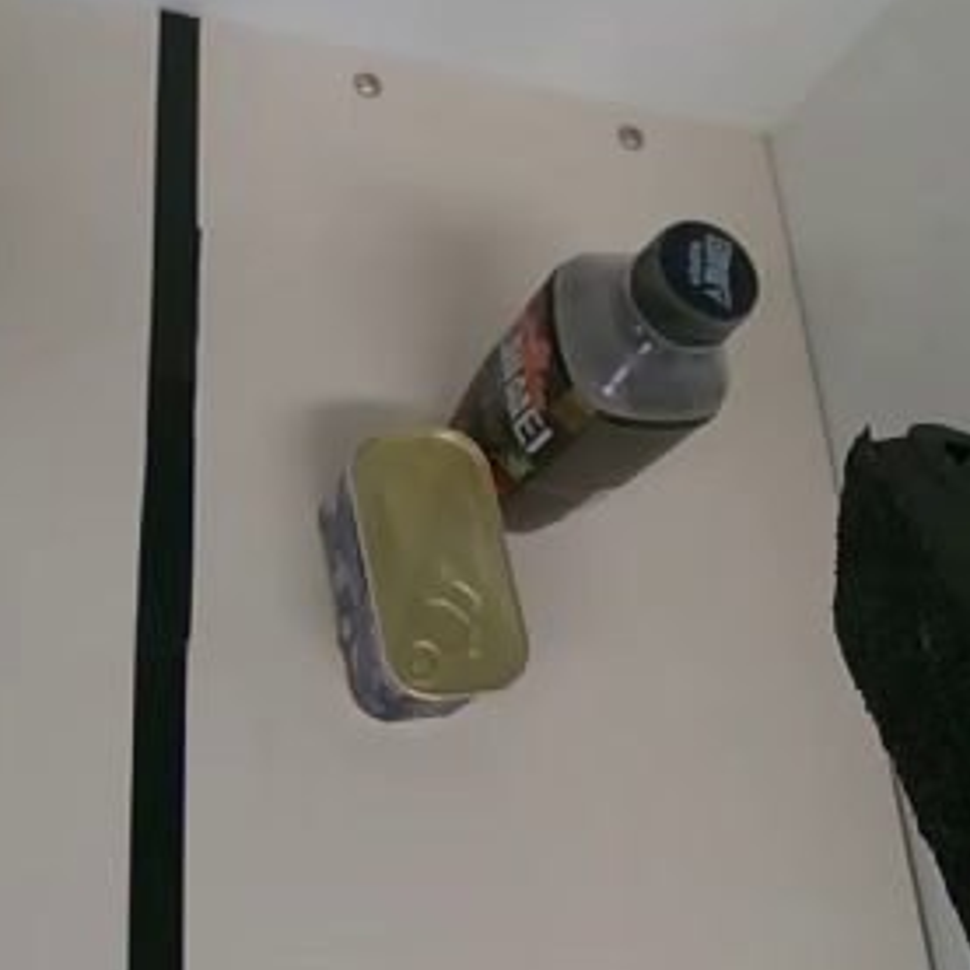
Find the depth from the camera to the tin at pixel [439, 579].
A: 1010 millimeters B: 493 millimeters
B: 493 millimeters
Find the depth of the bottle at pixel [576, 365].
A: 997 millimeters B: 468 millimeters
B: 468 millimeters
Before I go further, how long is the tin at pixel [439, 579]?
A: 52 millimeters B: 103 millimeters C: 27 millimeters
B: 103 millimeters
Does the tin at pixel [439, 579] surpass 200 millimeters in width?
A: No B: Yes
A: No
